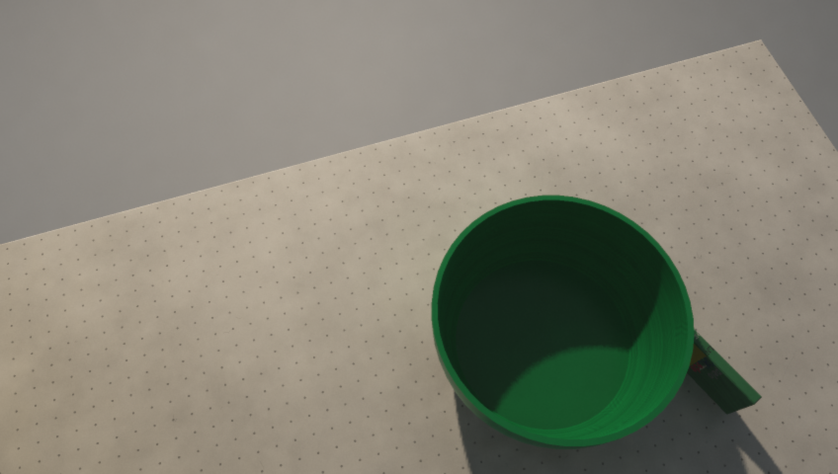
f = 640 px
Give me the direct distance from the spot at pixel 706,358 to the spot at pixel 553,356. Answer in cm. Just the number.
10
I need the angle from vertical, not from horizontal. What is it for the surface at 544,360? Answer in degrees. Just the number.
90
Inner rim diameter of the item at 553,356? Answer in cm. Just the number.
16
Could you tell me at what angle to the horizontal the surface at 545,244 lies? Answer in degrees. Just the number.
70
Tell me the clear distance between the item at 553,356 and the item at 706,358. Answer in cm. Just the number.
1
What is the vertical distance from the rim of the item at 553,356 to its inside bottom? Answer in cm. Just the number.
8
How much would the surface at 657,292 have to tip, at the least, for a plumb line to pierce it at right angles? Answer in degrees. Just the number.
83
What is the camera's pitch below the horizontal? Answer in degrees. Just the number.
66
